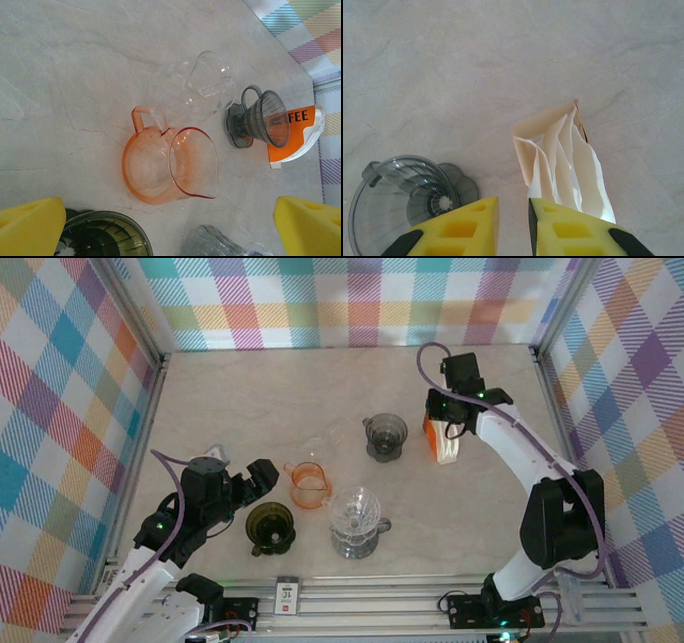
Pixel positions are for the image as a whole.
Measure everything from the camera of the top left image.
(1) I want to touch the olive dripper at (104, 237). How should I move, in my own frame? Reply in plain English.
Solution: Head 56 millimeters left, 92 millimeters down and 53 millimeters forward.
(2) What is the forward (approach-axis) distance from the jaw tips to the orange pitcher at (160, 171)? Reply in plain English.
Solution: Estimated 175 millimeters.
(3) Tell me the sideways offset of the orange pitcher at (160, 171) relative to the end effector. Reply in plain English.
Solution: 11 millimeters left or so.
